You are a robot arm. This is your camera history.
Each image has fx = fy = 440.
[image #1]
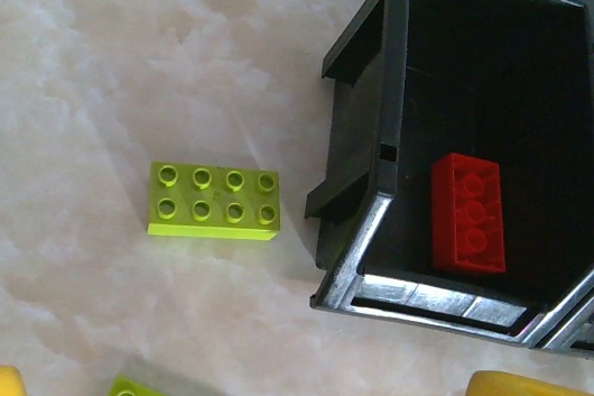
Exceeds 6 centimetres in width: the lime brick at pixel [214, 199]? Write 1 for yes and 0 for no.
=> 0
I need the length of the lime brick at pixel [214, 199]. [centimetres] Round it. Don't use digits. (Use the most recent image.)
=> Six centimetres.
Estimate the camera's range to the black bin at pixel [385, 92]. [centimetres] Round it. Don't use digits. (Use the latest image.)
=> Eighteen centimetres.
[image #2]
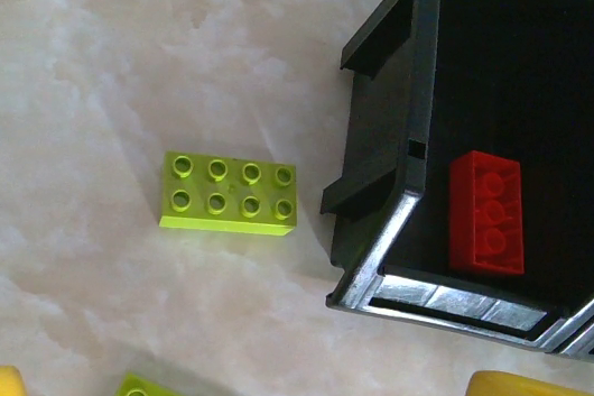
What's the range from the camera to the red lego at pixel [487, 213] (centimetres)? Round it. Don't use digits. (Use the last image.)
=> Twenty-four centimetres.
